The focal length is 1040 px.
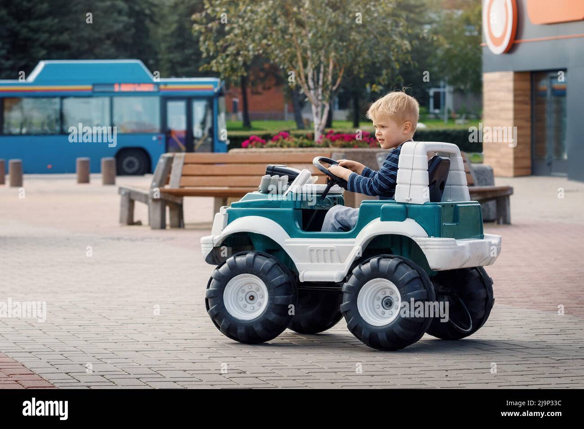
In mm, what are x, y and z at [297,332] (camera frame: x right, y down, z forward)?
(32, 730, 6465)

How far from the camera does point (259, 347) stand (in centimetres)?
590

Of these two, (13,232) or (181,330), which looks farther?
(13,232)

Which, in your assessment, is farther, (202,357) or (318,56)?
(318,56)

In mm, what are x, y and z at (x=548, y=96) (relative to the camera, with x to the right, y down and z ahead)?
(6465, -2981, 26281)

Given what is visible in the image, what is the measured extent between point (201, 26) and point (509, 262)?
13.7m

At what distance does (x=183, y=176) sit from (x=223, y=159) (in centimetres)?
58

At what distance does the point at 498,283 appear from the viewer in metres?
8.65

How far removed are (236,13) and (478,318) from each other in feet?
55.3

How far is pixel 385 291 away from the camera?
5684 millimetres

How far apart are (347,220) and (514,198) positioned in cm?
1405

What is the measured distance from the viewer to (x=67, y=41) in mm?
45469

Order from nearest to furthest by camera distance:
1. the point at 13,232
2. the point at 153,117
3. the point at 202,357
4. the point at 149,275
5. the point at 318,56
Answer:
the point at 202,357
the point at 149,275
the point at 13,232
the point at 318,56
the point at 153,117

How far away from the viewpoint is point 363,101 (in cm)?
7000

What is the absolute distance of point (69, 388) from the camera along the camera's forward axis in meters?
4.74

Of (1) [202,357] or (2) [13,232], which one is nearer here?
(1) [202,357]

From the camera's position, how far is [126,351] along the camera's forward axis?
19.1ft

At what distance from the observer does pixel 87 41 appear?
49031 millimetres

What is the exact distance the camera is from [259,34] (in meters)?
21.7

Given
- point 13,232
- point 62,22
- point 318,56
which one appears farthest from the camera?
point 62,22

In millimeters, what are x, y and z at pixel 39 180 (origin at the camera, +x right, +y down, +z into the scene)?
(-6835, -931, 28281)

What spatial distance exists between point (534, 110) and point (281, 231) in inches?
861

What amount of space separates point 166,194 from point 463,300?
804 cm
